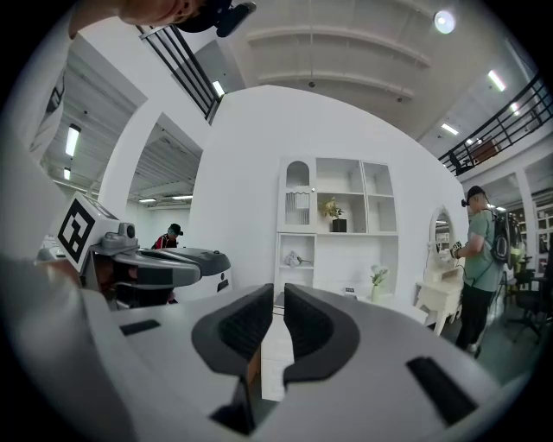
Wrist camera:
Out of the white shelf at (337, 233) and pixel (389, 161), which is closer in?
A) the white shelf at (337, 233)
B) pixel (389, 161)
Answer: A) the white shelf at (337, 233)
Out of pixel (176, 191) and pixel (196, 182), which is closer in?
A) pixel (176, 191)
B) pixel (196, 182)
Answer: B) pixel (196, 182)
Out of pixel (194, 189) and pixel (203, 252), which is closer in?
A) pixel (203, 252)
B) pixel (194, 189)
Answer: A) pixel (203, 252)
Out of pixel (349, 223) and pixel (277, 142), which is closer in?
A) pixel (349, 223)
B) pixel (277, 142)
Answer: A) pixel (349, 223)
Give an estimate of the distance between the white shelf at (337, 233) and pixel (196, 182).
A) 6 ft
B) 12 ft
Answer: A) 6 ft
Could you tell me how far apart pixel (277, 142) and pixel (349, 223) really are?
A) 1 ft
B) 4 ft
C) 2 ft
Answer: B) 4 ft
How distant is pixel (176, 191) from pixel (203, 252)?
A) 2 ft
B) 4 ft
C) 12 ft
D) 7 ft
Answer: C) 12 ft
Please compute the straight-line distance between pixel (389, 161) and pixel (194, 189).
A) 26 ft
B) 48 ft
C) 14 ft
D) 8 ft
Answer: D) 8 ft
